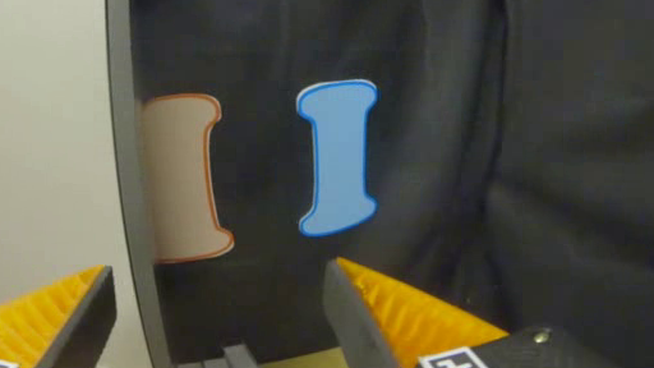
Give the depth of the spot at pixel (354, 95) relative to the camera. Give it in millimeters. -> 730 mm
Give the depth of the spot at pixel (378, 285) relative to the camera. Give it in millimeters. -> 144 mm
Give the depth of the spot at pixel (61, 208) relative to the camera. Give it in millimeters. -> 263 mm
